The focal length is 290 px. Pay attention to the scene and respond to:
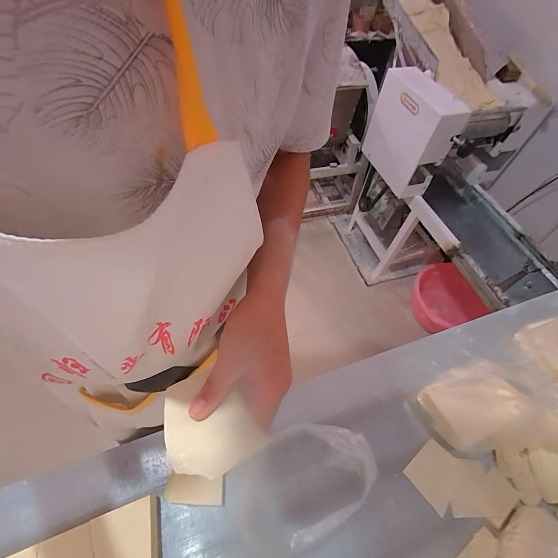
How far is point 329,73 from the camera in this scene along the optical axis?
0.877 feet

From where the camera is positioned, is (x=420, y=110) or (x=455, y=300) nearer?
(x=420, y=110)

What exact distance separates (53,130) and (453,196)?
161.0 cm

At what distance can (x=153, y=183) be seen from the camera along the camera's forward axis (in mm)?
198

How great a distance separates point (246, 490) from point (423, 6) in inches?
72.68

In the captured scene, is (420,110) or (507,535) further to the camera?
(420,110)

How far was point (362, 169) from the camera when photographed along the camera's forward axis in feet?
5.576

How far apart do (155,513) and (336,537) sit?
0.294 metres

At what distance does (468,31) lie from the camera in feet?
3.782

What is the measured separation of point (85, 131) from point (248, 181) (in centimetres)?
10.2

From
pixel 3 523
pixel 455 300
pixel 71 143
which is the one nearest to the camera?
pixel 71 143

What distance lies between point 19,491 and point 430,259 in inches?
75.57

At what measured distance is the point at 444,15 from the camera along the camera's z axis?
3.976 feet

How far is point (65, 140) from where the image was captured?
0.152 metres

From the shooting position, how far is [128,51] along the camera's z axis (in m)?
0.144

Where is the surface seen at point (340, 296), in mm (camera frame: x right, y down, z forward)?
(374, 109, 1779)

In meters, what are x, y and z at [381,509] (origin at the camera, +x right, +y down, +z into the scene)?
(0.172, 0.388, 0.493)

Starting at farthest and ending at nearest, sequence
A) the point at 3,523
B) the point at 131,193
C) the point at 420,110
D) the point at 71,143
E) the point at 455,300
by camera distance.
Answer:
the point at 455,300, the point at 420,110, the point at 3,523, the point at 131,193, the point at 71,143

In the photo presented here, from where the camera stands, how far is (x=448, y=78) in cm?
122.3

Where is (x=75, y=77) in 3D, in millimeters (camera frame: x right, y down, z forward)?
(-94, -93, 135)

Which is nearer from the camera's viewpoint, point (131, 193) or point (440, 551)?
point (131, 193)

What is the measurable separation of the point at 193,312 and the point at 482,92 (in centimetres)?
141.9

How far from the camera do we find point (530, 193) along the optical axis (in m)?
1.167
